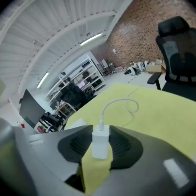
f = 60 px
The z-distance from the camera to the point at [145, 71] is 1.7 meters.
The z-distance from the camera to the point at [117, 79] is 2.9 meters.
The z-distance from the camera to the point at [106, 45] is 3.2 meters.
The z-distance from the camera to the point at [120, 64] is 3.4 meters.
